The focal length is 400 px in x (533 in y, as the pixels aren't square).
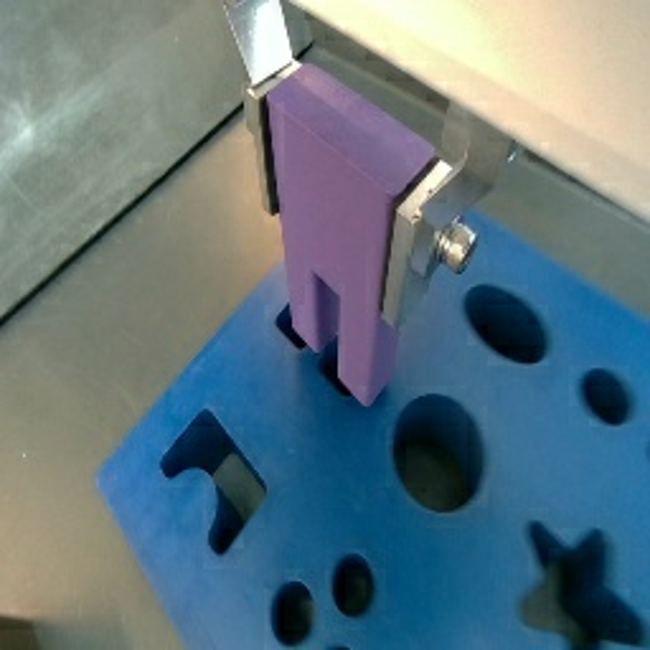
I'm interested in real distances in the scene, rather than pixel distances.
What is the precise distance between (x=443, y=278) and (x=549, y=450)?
0.280 ft

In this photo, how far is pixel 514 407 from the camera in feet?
0.621

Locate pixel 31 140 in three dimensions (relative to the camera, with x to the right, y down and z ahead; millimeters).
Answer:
(-236, -114, 324)

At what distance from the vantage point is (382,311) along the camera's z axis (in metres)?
0.139

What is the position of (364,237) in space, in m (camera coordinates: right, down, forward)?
(0.015, -0.020, 0.124)

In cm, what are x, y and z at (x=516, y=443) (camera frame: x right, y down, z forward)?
(9.2, 4.1, 18.2)

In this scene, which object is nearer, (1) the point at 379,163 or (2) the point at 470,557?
(1) the point at 379,163

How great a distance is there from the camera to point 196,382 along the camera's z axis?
0.214 metres

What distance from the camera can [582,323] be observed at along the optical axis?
0.204 m

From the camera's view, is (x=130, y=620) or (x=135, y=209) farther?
(x=135, y=209)

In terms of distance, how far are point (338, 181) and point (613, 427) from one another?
0.158 meters

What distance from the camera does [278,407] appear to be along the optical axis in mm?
203

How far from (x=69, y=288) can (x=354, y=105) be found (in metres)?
0.296

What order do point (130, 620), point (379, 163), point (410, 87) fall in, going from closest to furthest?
point (379, 163), point (130, 620), point (410, 87)

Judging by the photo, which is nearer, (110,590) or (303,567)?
(303,567)

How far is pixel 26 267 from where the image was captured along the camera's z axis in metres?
0.320

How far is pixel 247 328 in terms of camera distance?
0.740 feet

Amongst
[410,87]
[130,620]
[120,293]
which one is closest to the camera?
[130,620]

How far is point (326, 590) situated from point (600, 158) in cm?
15.1

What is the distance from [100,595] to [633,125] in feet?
0.890

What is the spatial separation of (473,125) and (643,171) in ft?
0.135

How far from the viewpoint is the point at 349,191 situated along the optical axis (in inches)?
4.67

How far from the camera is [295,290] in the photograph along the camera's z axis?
177mm
